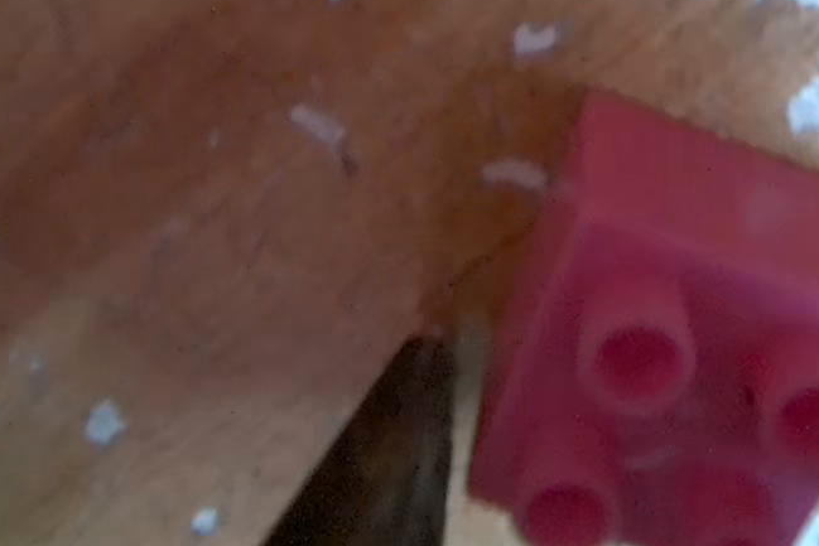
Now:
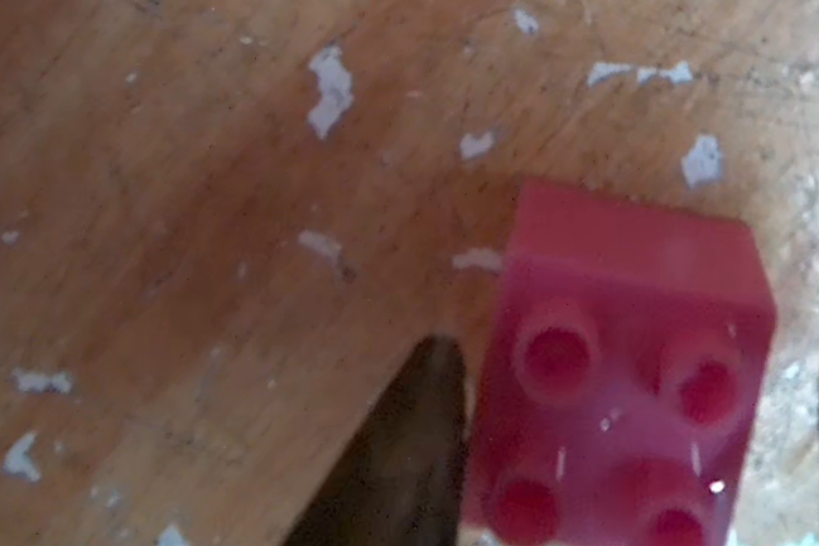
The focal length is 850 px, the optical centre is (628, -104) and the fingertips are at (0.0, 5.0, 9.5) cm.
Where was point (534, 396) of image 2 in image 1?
[600, 396]
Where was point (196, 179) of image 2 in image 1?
[161, 22]
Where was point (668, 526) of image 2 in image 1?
out of view
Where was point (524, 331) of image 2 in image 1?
[597, 319]
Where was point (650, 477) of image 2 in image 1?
[723, 502]
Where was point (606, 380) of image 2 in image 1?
[694, 390]
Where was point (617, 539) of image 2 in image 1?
out of view
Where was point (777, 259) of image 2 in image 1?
out of view
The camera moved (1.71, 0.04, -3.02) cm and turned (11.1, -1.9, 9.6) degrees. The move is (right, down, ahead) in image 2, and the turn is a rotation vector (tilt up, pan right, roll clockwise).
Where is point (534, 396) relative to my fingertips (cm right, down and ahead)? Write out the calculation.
Match in image 1: (600, 396)
Lens distortion: small
With the camera's turn undone = (600, 396) rotated by (-11.1, 1.9, -9.6) degrees = (738, 644)
Shift in y = 644 - 396 = 248 px
Pixels from centre = 644 - (-104) = 748 px
Depth = (focal length * move down - pixels from centre * move ahead) / shift = (850 * 0.04 - 748 * (-3.02)) / 248 = (34 - (-2258.96)) / 248 = 2292.96 / 248 = 9.2 cm
Right of the camera: about -1.0 cm
Down from the camera: about 5.1 cm
From the fingertips = (right, down, depth) - fingertips = (-1.0, 5.1, 9.2) - (0.0, 5.0, 9.5) = (-1.0, 0.1, -0.3) cm
Between the fingers? yes
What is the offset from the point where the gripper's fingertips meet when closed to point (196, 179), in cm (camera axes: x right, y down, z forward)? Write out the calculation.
Match in image 1: (161, 22)
Lens distortion: small, but non-square pixels can throw off triangulation
Estimated depth: about 11.2 cm
Right of the camera: about -5.7 cm
Down from the camera: about 3.5 cm
From the fingertips = (right, down, depth) - fingertips = (-5.7, 3.5, 11.2) - (0.0, 5.0, 9.5) = (-5.7, -1.5, 1.7) cm
Between the fingers? no
